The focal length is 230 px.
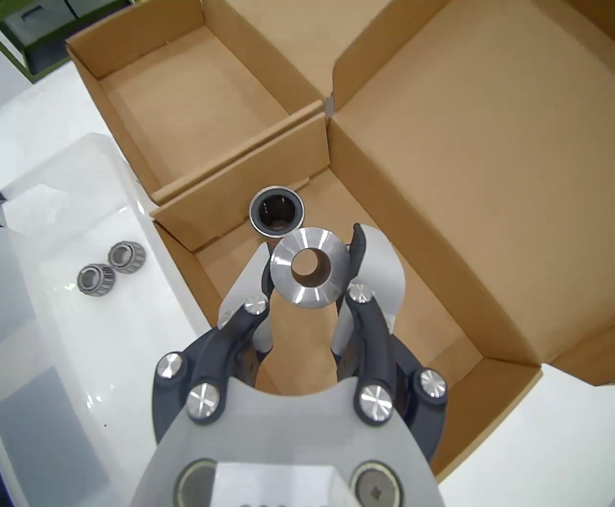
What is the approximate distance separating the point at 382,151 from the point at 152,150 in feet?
0.974

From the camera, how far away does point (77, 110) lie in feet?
1.098

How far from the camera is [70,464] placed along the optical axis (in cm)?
21.9

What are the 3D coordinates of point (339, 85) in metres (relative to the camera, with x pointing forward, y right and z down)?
(0.213, 0.038, -0.151)

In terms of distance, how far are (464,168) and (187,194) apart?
25.4cm

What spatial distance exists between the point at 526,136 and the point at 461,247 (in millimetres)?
103

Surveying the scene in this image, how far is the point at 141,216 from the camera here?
18.5 cm

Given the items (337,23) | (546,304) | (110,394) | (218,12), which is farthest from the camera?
(218,12)

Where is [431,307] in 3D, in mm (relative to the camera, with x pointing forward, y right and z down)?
(258, 150, 72)

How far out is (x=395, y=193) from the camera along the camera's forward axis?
0.228 metres

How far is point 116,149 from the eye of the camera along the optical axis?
0.206 m

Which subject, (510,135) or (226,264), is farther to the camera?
(226,264)

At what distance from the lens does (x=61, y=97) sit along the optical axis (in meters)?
0.342

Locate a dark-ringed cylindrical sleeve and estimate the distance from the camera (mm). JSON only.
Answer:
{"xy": [277, 211], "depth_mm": 231}

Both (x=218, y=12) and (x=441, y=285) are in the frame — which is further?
(x=218, y=12)

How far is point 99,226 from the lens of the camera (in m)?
0.284

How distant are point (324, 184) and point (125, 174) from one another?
0.208 meters

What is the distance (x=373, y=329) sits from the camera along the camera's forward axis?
2.96 inches

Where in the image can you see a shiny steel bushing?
[309,267]
